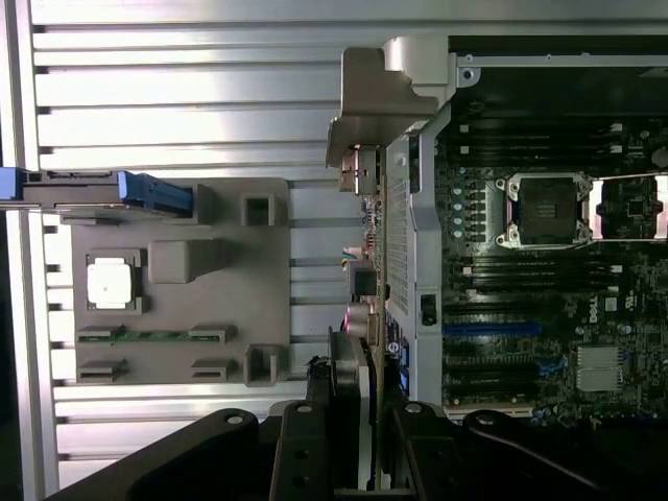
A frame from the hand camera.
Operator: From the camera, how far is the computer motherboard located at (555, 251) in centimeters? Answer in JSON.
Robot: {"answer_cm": 40.6}
